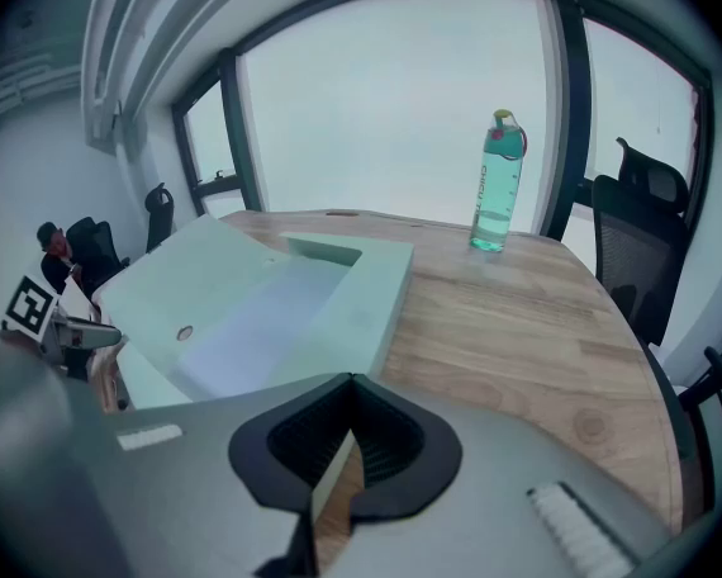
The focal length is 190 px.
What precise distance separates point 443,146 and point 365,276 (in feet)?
2.49

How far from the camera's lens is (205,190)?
49.90 inches

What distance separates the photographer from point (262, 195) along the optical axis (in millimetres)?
1132

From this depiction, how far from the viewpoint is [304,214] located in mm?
634

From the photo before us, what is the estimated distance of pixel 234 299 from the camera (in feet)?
0.83

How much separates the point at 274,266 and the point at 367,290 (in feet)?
0.70

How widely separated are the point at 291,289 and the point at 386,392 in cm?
21.6

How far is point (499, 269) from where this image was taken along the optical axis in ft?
1.00

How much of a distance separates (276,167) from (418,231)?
1.02 m

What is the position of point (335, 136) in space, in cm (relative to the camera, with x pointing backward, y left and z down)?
(-74.6, 11.8, -72.3)

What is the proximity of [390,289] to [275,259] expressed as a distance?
0.25m

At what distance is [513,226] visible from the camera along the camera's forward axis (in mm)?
671

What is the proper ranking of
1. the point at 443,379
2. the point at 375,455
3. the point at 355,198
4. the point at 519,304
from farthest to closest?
the point at 355,198, the point at 519,304, the point at 443,379, the point at 375,455

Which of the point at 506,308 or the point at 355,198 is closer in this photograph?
the point at 506,308

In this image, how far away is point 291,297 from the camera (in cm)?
25.0

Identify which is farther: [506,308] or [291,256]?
[291,256]

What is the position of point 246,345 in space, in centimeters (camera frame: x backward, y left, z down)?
(-18.3, 12.3, 6.2)

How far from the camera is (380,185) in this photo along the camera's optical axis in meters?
0.82

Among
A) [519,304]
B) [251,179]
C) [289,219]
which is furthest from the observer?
[251,179]

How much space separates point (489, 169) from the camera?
274 mm

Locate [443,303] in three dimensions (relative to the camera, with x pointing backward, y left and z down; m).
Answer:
(-0.246, -0.111, 0.020)

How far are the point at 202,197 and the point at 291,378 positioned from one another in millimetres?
2106
